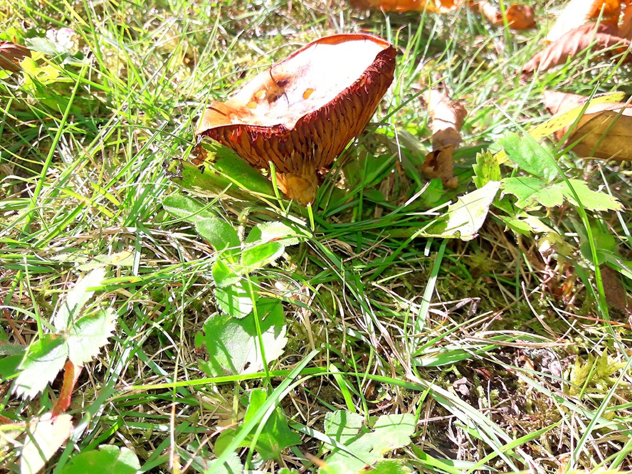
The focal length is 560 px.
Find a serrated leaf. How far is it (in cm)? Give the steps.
Pixel: (242, 340)
Endpoints: (199, 361), (284, 320)
Apparent size = √((284 − 199)² + (361 − 320)²) = 94 px
Physical size ≈ 2.5 cm
Distance = focal length × physical size ÷ apparent size = 560 × 2.5 ÷ 94 = 14.9 cm
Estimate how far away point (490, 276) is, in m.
0.179
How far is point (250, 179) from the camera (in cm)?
17.4
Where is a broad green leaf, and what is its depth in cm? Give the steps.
Pixel: (220, 174)
Endpoints: (169, 164), (271, 184)
Apparent size = √((271 − 169)² + (184 − 164)²) = 104 px
Physical size ≈ 3.3 cm
Distance = focal length × physical size ÷ apparent size = 560 × 3.3 ÷ 104 = 17.8 cm
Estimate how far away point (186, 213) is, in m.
0.165
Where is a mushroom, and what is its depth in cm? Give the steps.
Pixel: (305, 109)
Endpoints: (237, 153), (392, 48)
Apparent size = √((392 − 237)² + (153 − 48)²) = 187 px
Physical size ≈ 5.4 cm
Distance = focal length × physical size ÷ apparent size = 560 × 5.4 ÷ 187 = 16.2 cm
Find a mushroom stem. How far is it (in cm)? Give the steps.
Pixel: (299, 184)
Endpoints: (276, 182), (317, 185)
Apparent size = √((317 − 276)² + (185 − 182)²) = 41 px
Physical size ≈ 1.3 cm
Distance = focal length × physical size ÷ apparent size = 560 × 1.3 ÷ 41 = 17.8 cm
